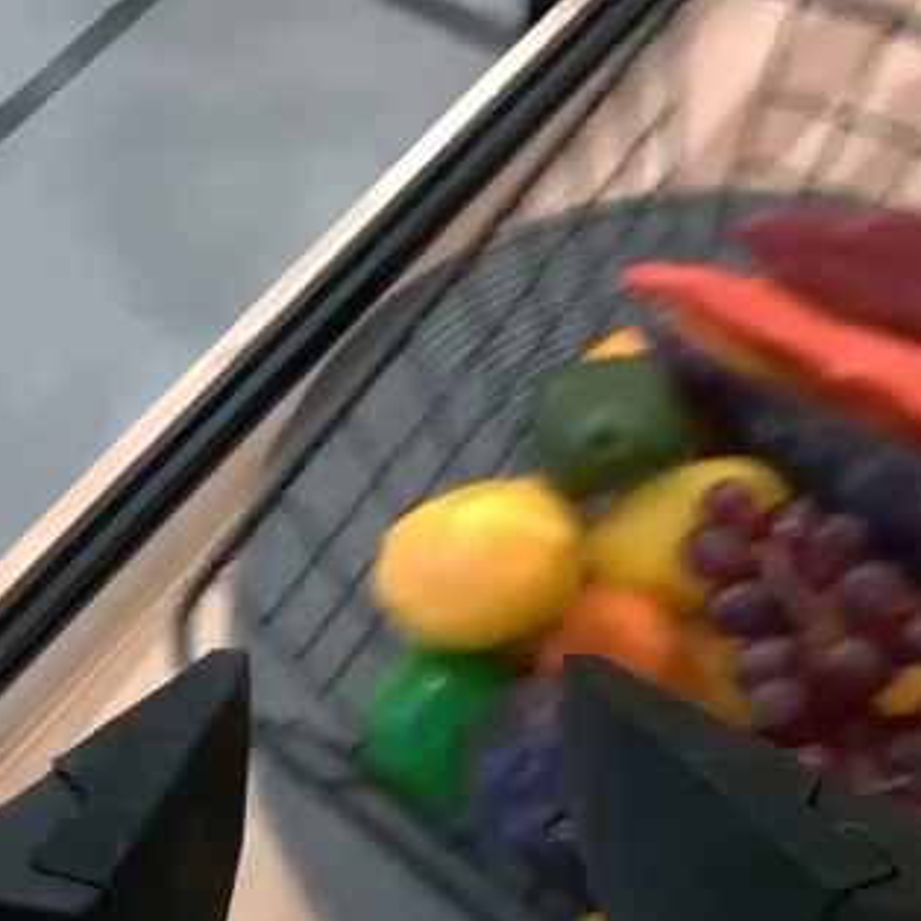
Should the basket at x=761, y=101 be slid right or left to be centred horizontally, assuming the camera doesn't move?
1: right
2: left
Answer: 2
With fingers that open to 27 mm, is the lemon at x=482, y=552 narrow enough for the gripper to close around it?
1: Yes
2: No
Answer: 2
Which way across the photo must the basket at x=761, y=101 be dragged so that it reaches the lemon? Pick right or left.
1: left
2: right
Answer: 1
To be at the lemon, must the basket at x=761, y=101 go farther from the camera or closer to it?
1: closer
2: farther
Answer: 1
In the image, is the basket at x=761, y=101 down or up with respect to the lemon?
1: up
2: down
Answer: 1
